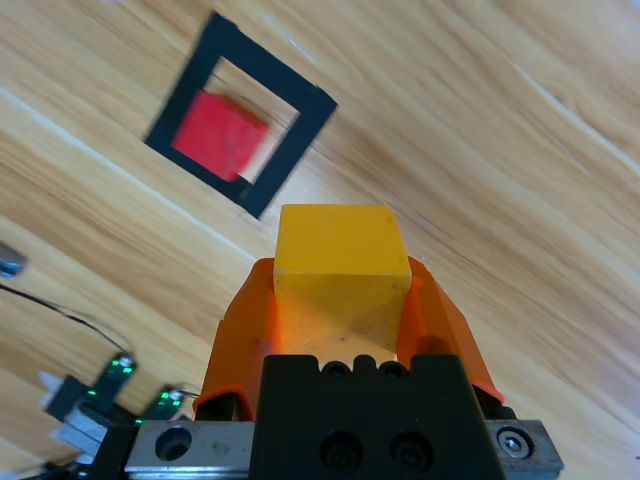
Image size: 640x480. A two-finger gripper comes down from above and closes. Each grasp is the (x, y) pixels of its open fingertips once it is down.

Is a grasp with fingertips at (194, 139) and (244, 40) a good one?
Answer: No

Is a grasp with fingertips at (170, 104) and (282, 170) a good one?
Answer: Yes

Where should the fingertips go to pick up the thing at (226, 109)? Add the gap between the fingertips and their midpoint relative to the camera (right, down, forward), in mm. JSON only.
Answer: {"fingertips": [[185, 108], [268, 164]], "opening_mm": 68, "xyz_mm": [-64, -78, 273]}

